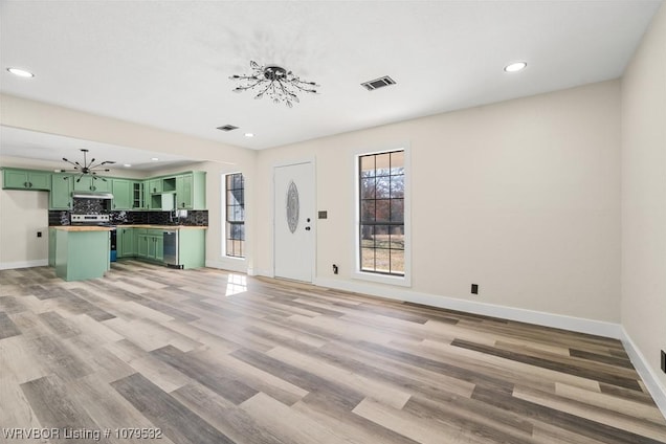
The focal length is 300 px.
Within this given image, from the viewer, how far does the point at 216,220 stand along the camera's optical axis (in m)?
6.86

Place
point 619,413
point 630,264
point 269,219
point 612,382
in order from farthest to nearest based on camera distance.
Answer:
point 269,219 > point 630,264 > point 612,382 > point 619,413

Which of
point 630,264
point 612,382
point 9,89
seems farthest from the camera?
point 9,89

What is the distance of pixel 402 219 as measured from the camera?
14.0 ft

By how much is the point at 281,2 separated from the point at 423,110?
234 cm

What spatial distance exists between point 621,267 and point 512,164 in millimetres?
1374

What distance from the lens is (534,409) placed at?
1.79 m

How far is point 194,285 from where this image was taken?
16.6ft

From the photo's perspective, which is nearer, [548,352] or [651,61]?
[651,61]

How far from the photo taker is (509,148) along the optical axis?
336 centimetres

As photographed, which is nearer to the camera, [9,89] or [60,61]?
[60,61]

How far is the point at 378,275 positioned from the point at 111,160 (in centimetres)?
640

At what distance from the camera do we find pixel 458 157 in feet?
12.1

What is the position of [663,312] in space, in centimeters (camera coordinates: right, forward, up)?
(199, 181, -55)

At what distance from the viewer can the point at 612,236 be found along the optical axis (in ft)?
9.33

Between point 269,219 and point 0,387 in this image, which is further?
point 269,219

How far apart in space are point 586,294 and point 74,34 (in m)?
4.85

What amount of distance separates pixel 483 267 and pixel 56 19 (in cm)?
433

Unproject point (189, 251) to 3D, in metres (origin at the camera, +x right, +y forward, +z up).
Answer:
(-3.23, 6.78, -0.67)

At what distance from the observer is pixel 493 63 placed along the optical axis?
8.44 feet

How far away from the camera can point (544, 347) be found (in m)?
2.64

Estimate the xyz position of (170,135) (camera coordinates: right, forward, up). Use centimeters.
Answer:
(-247, 459, 131)

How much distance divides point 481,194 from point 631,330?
1.77m
